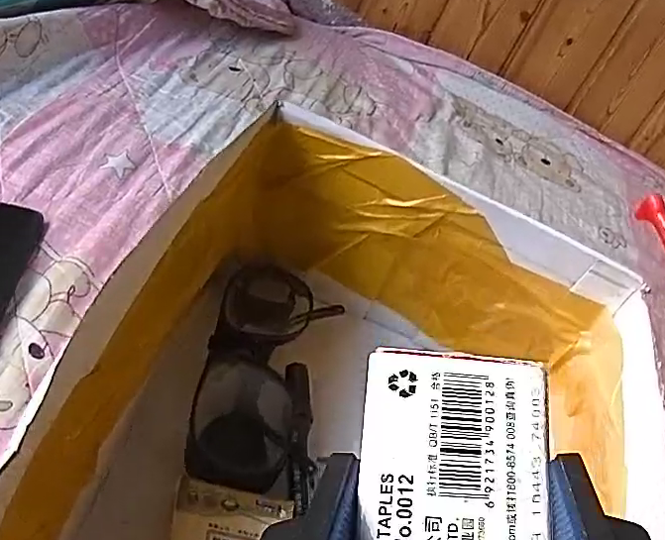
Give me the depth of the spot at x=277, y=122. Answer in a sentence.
I'd estimate 310 mm.

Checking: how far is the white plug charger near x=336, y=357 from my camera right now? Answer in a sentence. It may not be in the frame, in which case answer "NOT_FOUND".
NOT_FOUND

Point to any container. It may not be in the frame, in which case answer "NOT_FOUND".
x=628, y=353

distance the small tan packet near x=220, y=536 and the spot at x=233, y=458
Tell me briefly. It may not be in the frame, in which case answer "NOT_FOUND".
Best guess: 45 mm.

